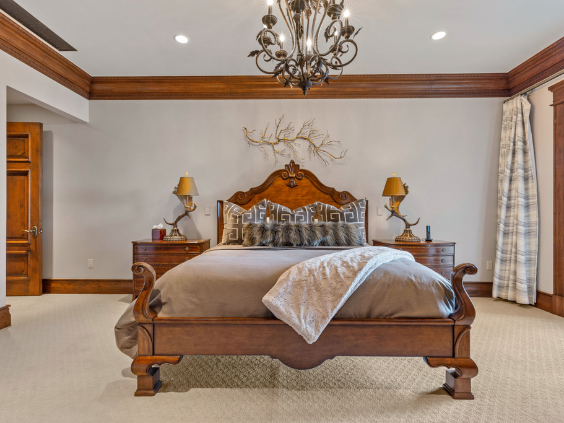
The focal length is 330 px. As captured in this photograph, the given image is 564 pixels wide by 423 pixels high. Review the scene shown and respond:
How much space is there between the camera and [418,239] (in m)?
3.90

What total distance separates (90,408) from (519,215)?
170 inches

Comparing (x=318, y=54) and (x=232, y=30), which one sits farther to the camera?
(x=232, y=30)

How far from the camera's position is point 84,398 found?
185cm

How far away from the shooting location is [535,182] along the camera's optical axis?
12.3 ft

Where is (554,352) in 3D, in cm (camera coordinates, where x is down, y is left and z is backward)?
(104, -202, -247)

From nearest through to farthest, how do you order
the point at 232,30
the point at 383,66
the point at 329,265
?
the point at 329,265, the point at 232,30, the point at 383,66

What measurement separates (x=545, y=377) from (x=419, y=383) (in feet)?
2.64

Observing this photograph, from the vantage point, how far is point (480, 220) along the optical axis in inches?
167

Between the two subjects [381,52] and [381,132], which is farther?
[381,132]

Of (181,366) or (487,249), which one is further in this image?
(487,249)

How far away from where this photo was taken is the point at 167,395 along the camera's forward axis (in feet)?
6.16

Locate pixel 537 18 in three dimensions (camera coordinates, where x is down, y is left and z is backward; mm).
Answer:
(-1695, -2236, -2925)

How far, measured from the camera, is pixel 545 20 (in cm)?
296

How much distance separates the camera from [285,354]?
185cm

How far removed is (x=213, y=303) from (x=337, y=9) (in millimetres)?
1830

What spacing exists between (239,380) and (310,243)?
150cm

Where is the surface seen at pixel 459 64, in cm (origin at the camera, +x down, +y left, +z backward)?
(-171, -207, -388)

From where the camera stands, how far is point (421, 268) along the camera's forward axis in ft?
6.77

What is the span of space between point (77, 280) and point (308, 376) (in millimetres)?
3572

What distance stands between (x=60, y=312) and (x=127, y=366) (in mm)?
1746

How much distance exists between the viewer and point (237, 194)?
422cm

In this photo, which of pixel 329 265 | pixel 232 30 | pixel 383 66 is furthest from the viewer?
pixel 383 66
